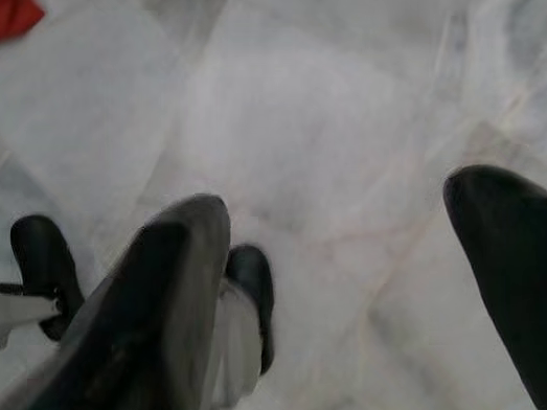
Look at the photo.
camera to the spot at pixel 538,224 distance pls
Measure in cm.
Its depth is about 6.8 centimetres.

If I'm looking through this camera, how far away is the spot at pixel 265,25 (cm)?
It's about 60.8 centimetres away.

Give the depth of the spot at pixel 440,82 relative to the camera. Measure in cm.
About 59.7 centimetres from the camera.

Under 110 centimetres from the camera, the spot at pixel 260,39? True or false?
True

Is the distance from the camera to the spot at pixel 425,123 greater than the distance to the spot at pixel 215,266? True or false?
True

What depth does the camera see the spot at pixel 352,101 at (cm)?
About 60.6 centimetres from the camera.

